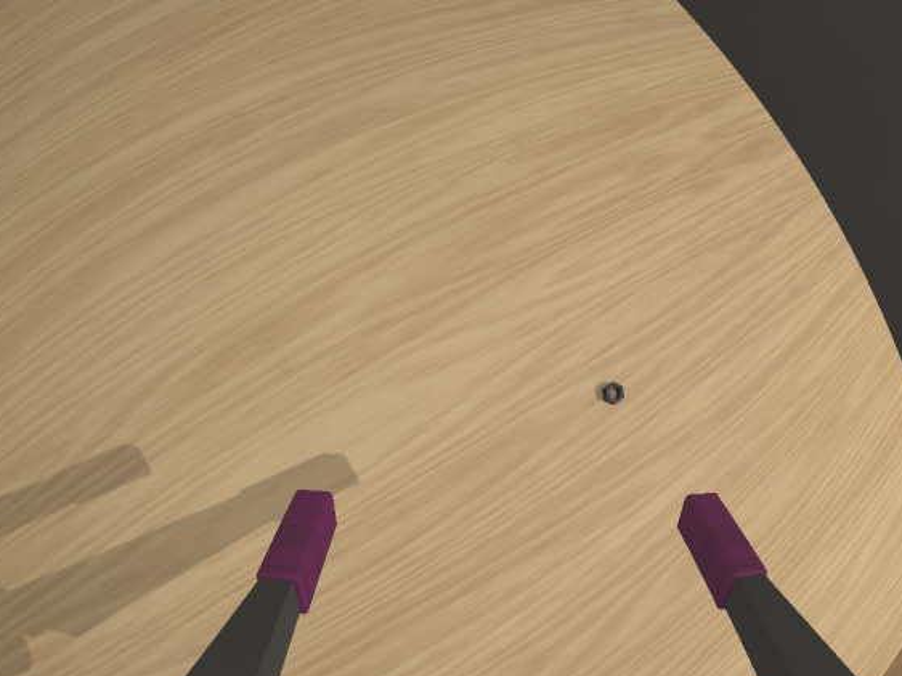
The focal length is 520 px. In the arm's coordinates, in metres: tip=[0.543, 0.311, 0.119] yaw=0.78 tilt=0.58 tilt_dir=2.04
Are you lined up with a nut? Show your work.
Nut: pixel (618, 394)
Where the gripper would land: (446, 491)
Error right in the picture ≈ 0.085 m
Error up in the picture ≈ 0.047 m
Picture right, in the arm's axes = (cos(yaw), sin(yaw)) = (cos(0.78), sin(0.78)) = (0.711, 0.703)
Picture up, in the arm's axes = (-sin(yaw), cos(yaw)) = (-0.703, 0.711)
Move = error right * picture right + error up * picture up = 0.085 * (0.711, 0.703) + 0.047 * (-0.703, 0.711) = (0.027, 0.093) m
Goal = tip + move = (0.543, 0.311) + (0.027, 0.093) = (0.570, 0.404) m
Distance to move = sqrt(0.027^2 + 0.093^2) = 0.097 m
Lined up (within 0.02 m)? 0.097 >= 0.02, so no
